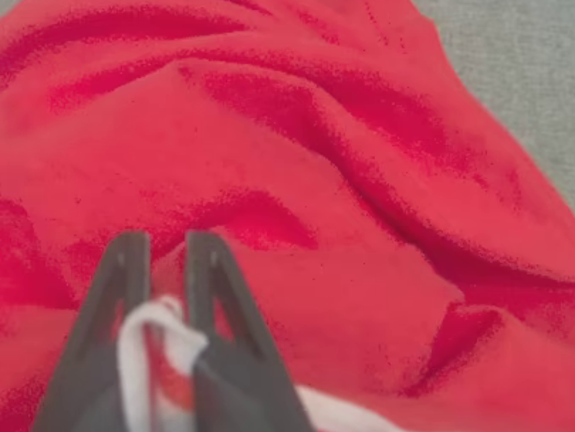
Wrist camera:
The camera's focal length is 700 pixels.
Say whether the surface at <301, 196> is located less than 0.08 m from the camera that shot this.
No.

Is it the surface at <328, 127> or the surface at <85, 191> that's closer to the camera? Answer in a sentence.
The surface at <85, 191> is closer to the camera.

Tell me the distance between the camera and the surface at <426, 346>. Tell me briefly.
Depth: 0.119 m.

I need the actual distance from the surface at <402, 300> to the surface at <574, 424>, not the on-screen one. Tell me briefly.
0.034 m or so.

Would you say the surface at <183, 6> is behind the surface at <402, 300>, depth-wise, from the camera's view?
Yes.

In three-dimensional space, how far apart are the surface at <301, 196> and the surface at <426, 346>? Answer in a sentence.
I'd say 0.035 m.

